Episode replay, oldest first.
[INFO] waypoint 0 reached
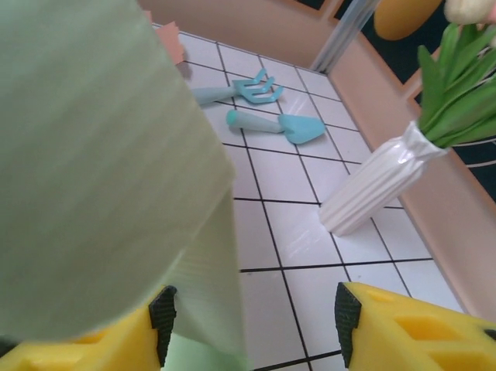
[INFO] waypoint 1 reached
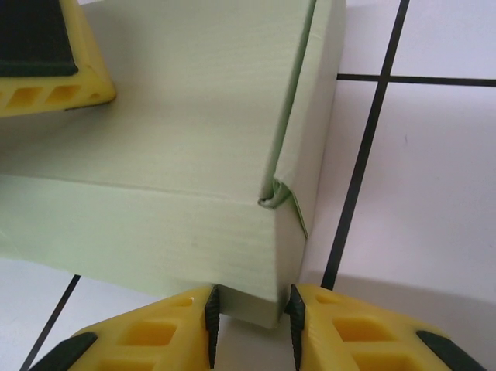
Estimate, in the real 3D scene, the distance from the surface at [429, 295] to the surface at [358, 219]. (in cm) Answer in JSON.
{"result_cm": 3.0}
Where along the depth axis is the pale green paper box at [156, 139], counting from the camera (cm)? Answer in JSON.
{"result_cm": 9.5}
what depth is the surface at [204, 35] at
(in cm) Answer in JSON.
{"result_cm": 11.2}
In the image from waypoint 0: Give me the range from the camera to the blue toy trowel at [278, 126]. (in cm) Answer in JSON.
{"result_cm": 52.4}
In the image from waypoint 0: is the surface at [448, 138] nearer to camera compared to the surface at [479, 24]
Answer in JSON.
{"result": false}
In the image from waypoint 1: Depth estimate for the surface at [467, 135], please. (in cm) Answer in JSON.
{"result_cm": 10.6}
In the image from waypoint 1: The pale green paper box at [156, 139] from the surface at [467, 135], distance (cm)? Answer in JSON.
{"result_cm": 10.6}
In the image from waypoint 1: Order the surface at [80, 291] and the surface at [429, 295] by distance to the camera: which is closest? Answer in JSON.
{"result": "surface at [429, 295]"}
